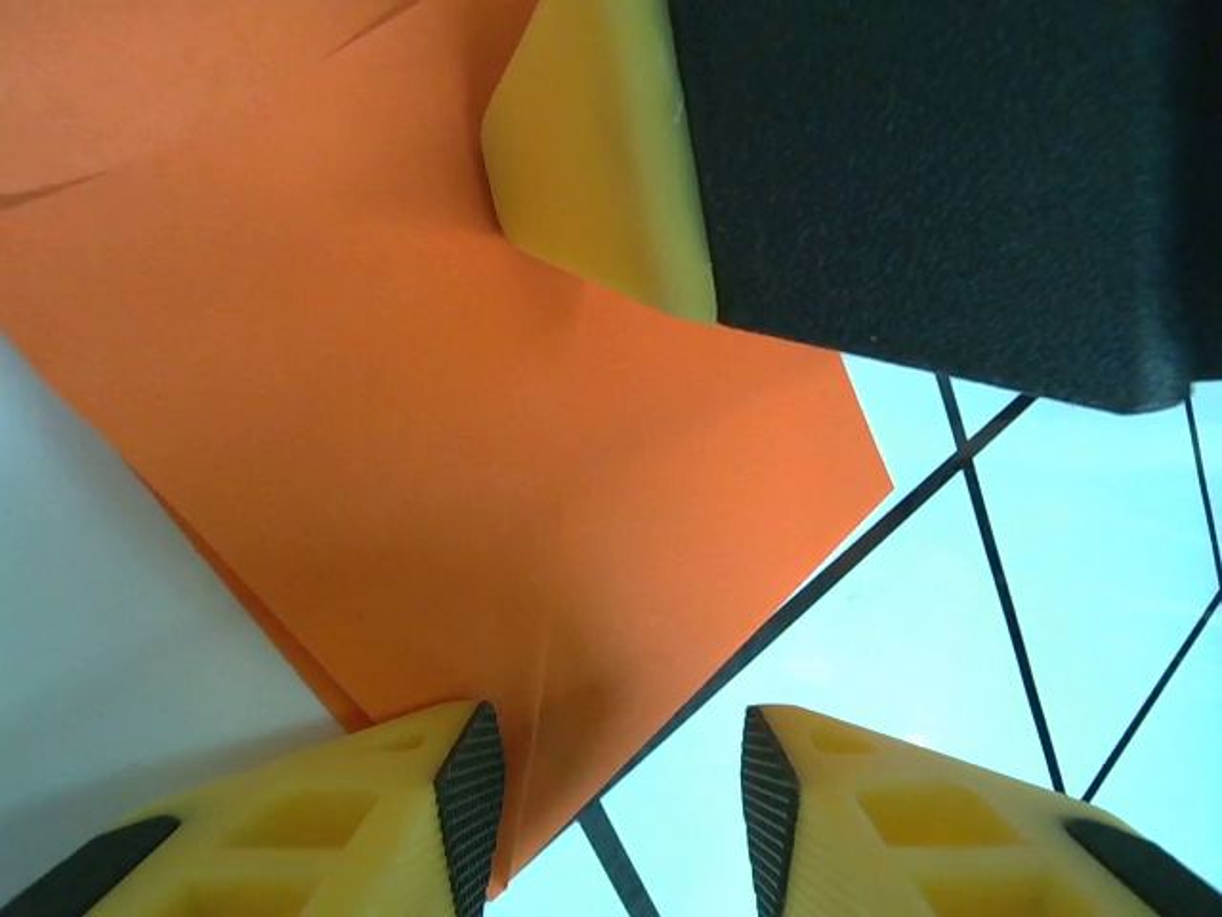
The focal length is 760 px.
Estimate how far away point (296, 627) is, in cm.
8.3
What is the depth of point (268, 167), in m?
0.08
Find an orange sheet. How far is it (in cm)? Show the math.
Pixel: (489, 478)
Opposite edges: (227, 121), (707, 673)
Apparent span = sqrt((707 - 227)^2 + (673 - 121)^2) = 732 px
True span ≈ 9.4 cm
Distance = focal length * true span / apparent span = 760 * 9.4 / 732 = 9.8 cm
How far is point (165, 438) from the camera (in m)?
0.07
